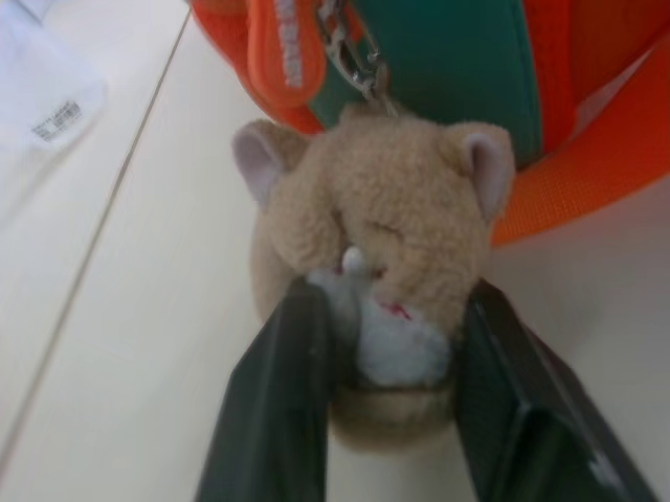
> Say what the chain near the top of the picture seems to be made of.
Shiny metal
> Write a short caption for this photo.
Gripper reaching for a fuzzy keychain animal
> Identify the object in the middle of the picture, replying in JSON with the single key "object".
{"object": "tan plush toy"}
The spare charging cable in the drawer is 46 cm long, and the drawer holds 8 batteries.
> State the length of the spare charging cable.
The spare charging cable is 46 cm long.
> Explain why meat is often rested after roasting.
Resting lets the juices settle back through the meat so that less runs out when it is carved.
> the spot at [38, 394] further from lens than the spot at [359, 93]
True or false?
True.
